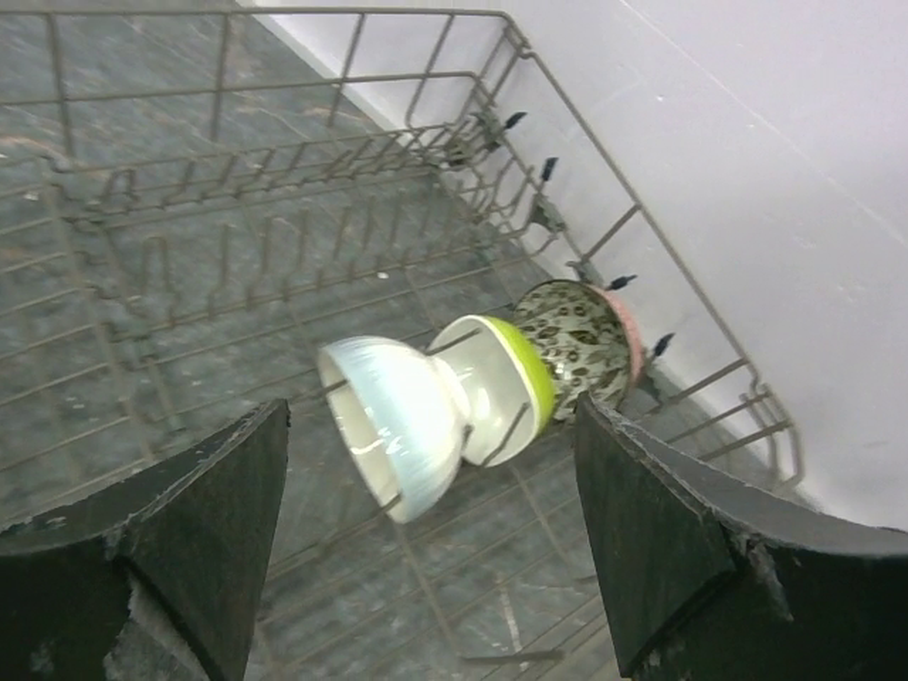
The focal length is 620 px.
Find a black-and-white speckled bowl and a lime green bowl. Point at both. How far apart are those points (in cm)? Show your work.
Black-and-white speckled bowl: pixel (576, 341), depth: about 46.1 cm
Lime green bowl: pixel (508, 372), depth: about 41.3 cm
Offset in the image plane: about 6.1 cm
Depth offset = 46.1 - 41.3 = 4.8 cm
Total distance = sqrt(offset in the image plane^2 + depth offset^2) = sqrt(6.1^2 + 4.8^2) = 7.8 cm
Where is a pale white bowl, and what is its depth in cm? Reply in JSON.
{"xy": [385, 405], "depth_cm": 33.4}
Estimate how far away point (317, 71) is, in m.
0.671
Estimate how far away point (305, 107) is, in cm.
63.6
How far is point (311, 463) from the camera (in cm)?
45.7
